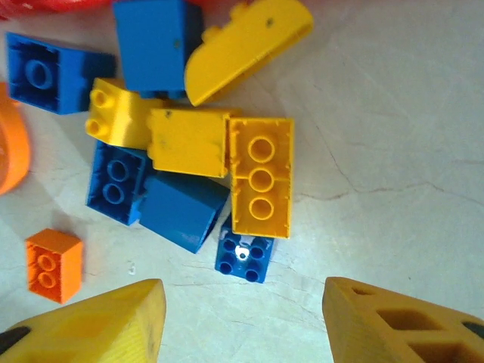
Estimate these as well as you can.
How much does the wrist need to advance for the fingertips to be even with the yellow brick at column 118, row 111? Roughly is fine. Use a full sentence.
Measured along the approach axis, the fingertips are short of the yellow brick at column 118, row 111 by 9 cm.

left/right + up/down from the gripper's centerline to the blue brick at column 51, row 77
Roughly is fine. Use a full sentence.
In the plane perpendicular to the gripper's axis, the tool must move to align with the blue brick at column 51, row 77 by 9 cm to the left and 5 cm up.

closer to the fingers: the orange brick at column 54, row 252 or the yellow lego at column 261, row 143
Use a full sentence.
Weighing the orange brick at column 54, row 252 against the yellow lego at column 261, row 143, the one closer to the hand is the yellow lego.

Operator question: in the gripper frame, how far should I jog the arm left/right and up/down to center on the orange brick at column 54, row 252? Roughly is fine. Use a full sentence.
In the gripper frame, pointing the fingers straight at the orange brick at column 54, row 252 calls for a shift of 13 cm to the left and 6 cm down.

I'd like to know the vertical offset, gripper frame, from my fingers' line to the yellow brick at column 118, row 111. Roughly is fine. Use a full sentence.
The up/down offset of the yellow brick at column 118, row 111 from the tool axis, in the tool frame, is 4 cm up.

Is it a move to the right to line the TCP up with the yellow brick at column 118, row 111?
No

